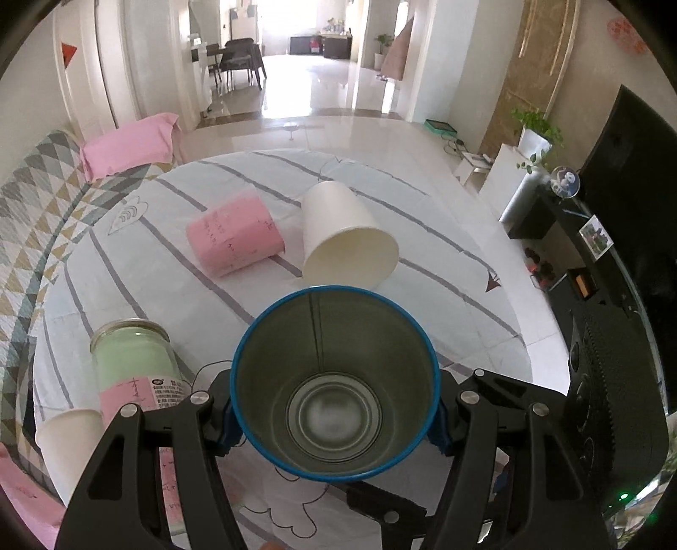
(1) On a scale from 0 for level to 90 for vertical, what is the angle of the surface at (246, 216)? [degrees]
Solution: 27
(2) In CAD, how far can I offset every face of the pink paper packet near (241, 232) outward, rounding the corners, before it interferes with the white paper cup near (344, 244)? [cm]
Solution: 2
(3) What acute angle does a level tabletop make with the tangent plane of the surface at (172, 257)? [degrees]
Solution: 0
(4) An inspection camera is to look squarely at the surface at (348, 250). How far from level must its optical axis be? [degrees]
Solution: 4
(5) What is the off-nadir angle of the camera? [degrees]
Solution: 36
